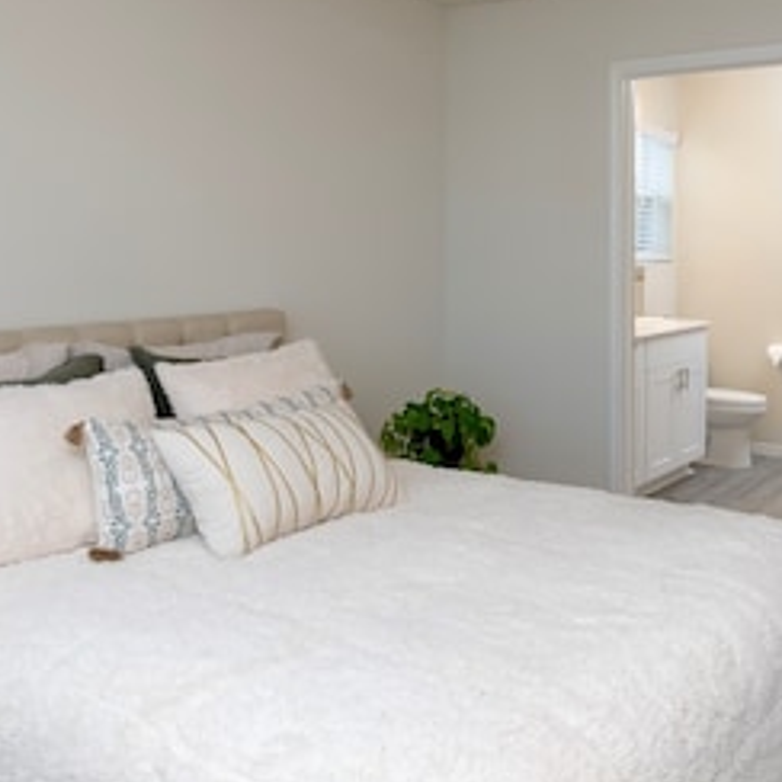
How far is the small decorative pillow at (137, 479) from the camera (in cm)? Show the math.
Endpoints: (126, 420), (126, 556)
Physical span: about 31.2 cm
Span in the image = 556 - 420 = 136 px
Focal length: about 1010 px
Distance = focal length * physical span / span in the image = 1010 * 31.2 / 136 = 231.7 cm
